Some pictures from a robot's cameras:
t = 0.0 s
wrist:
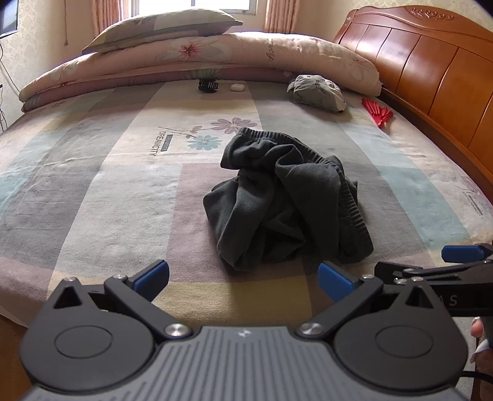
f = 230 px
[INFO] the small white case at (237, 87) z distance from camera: 75.7 cm.
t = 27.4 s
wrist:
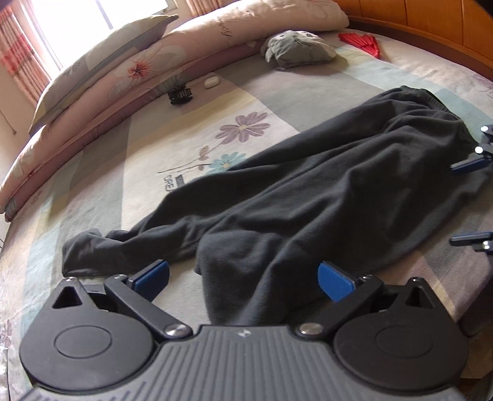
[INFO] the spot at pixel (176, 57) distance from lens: 62.4 cm.
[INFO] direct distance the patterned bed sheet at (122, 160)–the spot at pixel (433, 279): 63.8 cm.
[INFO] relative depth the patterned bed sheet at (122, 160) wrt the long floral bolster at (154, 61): -9.5 cm.
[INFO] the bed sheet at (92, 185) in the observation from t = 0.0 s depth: 35.0 cm.
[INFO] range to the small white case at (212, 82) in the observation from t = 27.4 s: 62.7 cm.
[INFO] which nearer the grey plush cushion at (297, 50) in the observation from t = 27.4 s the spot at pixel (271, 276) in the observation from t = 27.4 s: The spot at pixel (271, 276) in the observation from t = 27.4 s.
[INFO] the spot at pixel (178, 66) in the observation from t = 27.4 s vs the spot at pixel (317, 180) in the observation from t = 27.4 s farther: The spot at pixel (178, 66) in the observation from t = 27.4 s.
